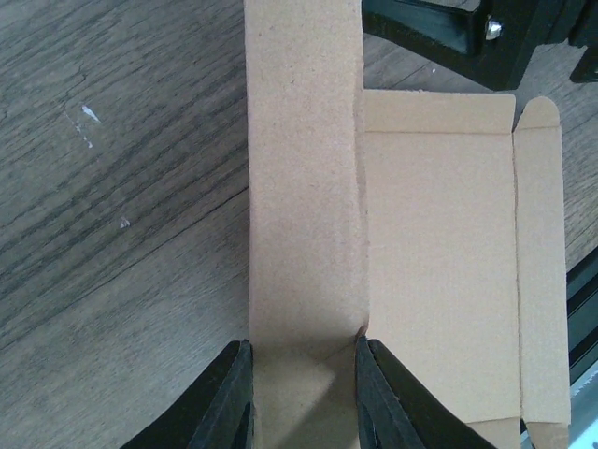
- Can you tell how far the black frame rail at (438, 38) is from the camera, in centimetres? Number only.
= 11.6
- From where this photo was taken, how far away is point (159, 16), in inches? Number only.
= 8.2
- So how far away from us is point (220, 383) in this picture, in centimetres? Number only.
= 6.8
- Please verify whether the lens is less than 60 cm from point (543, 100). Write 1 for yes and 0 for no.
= 1
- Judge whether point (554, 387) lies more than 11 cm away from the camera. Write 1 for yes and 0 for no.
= 1
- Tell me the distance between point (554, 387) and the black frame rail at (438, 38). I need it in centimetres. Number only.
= 24.4
